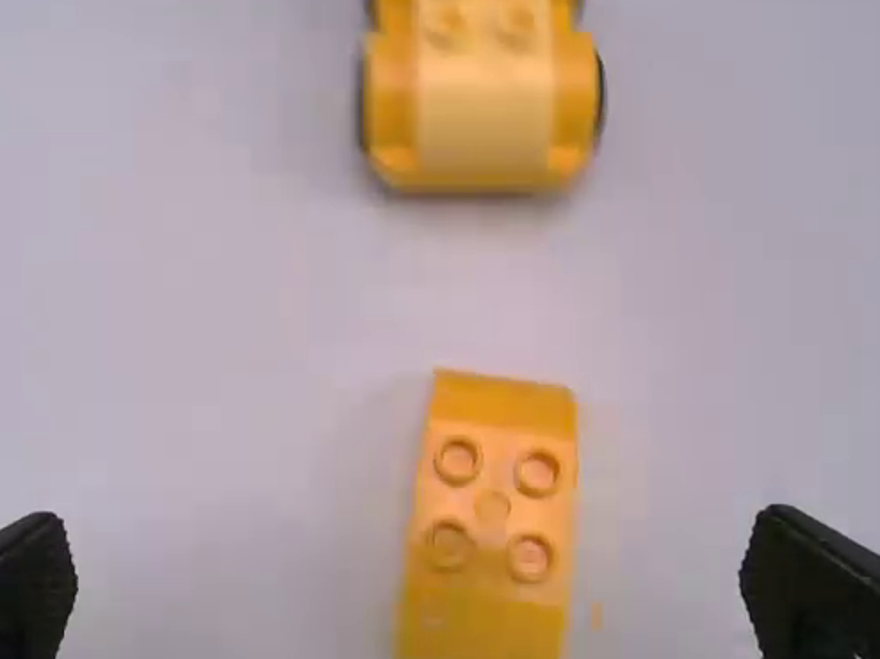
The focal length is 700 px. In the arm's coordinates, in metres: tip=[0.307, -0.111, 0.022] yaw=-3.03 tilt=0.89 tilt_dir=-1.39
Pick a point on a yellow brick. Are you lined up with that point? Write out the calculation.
Yellow brick: pixel (487, 531)
Spot straight below the gripper: (428, 565)
Gap right in the picture ≈ 0.012 m
Gap up in the picture ≈ 0.006 m
Picture right, in the arm's axes = (cos(yaw), sin(yaw)) = (cos(-3.03), sin(-3.03)) = (-0.994, -0.111)
Picture up, in the arm's axes = (-sin(yaw), cos(yaw)) = (0.111, -0.994)
Move = gap right × picture right + gap up × picture up = 0.012 × (-0.994, -0.111) + 0.006 × (0.111, -0.994) = (-0.011, -0.007) m
New position = tip + move = (0.307, -0.111) + (-0.011, -0.007) = (0.296, -0.118) m
Distance to move = √((-0.011)² + (-0.007)²) = 0.013 m
Lined up (within 0.02 m)? 0.013 < 0.02, so yes
